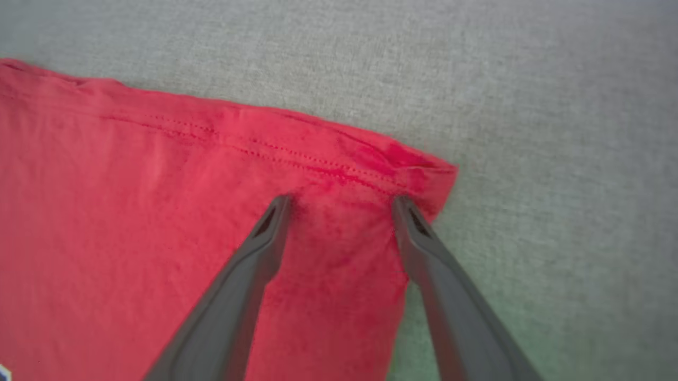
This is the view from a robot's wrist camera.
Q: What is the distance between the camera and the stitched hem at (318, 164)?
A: Close to 11.6 cm.
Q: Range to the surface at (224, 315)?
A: Somewhere near 6.2 cm.
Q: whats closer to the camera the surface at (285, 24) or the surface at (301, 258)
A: The surface at (301, 258), I think.
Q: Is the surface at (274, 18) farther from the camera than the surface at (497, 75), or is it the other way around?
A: Farther: the surface at (274, 18)
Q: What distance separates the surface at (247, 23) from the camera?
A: Looks like 14.2 cm.
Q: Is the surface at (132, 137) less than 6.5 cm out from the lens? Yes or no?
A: No.
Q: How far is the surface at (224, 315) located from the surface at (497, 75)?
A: Approximately 14.2 cm.
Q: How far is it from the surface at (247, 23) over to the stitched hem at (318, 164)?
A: 9.5 cm or so.
